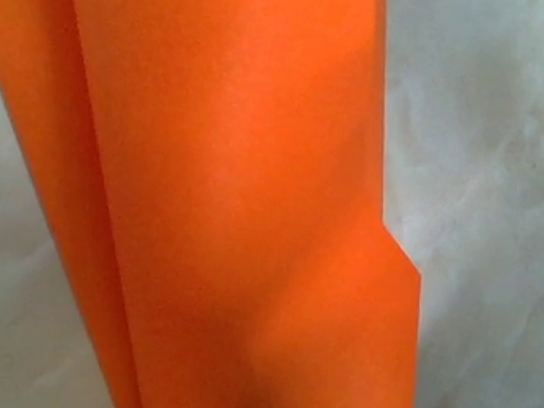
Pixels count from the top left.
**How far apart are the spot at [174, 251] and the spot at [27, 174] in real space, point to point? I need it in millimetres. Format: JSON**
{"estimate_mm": 21}

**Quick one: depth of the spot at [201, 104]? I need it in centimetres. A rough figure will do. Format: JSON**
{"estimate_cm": 8}

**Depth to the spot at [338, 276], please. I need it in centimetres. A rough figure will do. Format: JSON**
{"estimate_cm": 10}

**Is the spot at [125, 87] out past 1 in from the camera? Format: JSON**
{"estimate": true}

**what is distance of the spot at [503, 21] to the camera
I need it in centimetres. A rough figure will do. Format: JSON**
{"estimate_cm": 13}

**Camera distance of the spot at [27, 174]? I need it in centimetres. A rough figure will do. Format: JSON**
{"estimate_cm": 7}

